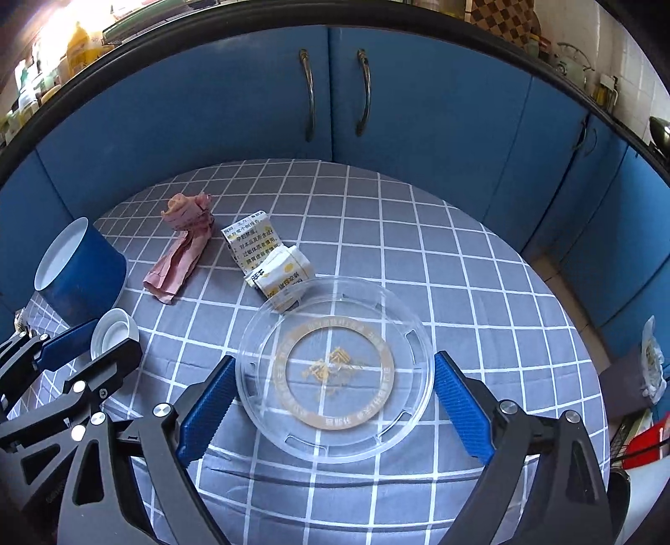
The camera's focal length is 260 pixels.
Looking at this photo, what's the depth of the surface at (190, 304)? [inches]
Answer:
The surface at (190, 304) lies at roughly 5.5 inches from the camera.
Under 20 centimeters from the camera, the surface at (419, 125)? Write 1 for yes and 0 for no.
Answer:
0
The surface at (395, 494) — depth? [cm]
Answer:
The camera is separated from the surface at (395, 494) by 8.3 centimeters.
